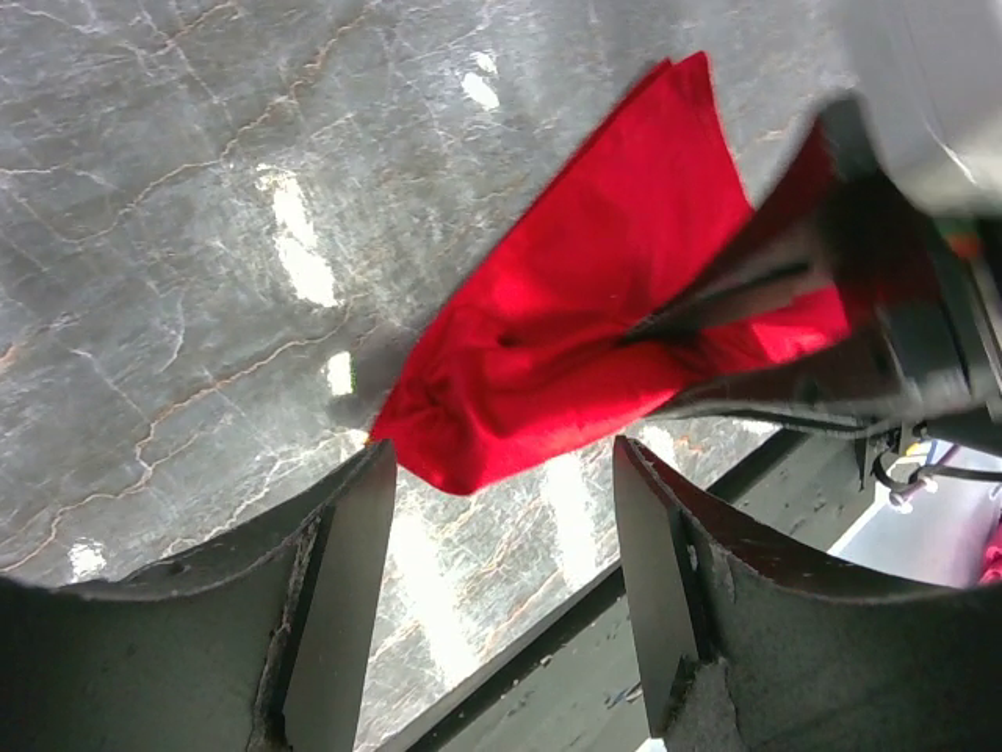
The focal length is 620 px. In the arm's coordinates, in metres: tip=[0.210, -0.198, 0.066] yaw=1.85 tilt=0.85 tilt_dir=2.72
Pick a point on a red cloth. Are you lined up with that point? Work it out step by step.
Red cloth: pixel (520, 376)
Spot straight below the gripper: (428, 415)
Error right in the image ≈ 0.033 m
Error up in the image ≈ 0.006 m
Image right, in the arm's axes = (cos(yaw), sin(yaw)) = (cos(1.85), sin(1.85)) = (-0.276, 0.961)
Image up, in the arm's axes = (-sin(yaw), cos(yaw)) = (-0.961, -0.276)
Move = error right × image right + error up × image up = 0.033 × (-0.276, 0.961) + 0.006 × (-0.961, -0.276) = (-0.015, 0.030) m
Goal = tip + move = (0.210, -0.198) + (-0.015, 0.030) = (0.195, -0.168) m
Length of the move = √((-0.015)² + 0.030²) = 0.034 m
Lined up (within 0.02 m)? 0.034 ≥ 0.02, so no
